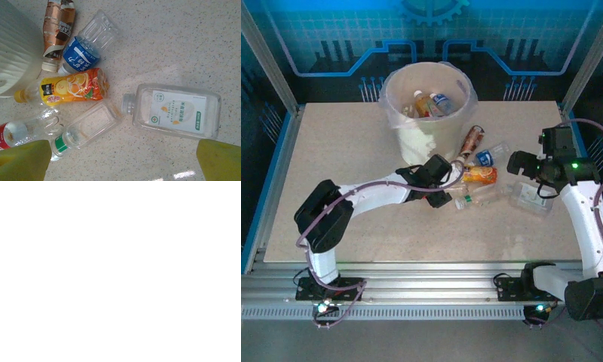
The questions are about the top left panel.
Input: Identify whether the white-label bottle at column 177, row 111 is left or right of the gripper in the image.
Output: Right
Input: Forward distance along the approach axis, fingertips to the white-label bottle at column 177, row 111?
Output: 13.8 cm
